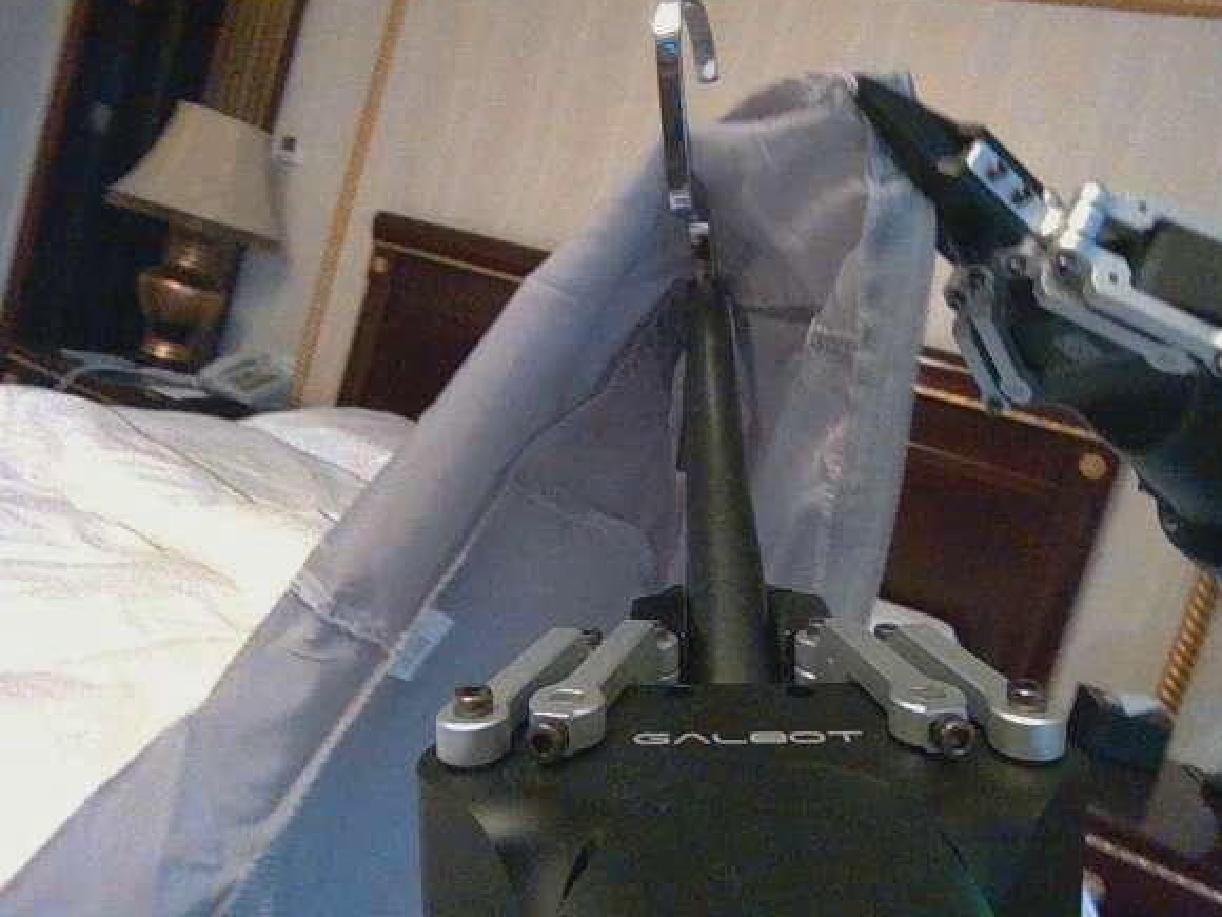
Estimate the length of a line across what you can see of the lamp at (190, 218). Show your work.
Physical span ≈ 59.2 cm
Opposite edges: (139, 305), (247, 125)
Apparent span = √((247 - 139)² + (305 - 125)²) = 210 px
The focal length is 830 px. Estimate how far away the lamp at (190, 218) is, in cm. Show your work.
Depth = focal length · physical span / apparent span = 830 · 59.2 / 210 = 234.0 cm
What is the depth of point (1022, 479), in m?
1.65
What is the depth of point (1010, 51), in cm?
174.7
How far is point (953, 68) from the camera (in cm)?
178.9
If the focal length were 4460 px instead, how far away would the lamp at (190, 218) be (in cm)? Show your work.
Depth = focal length · physical span / apparent span = 4460 · 59.2 / 210 = 1257.3 cm
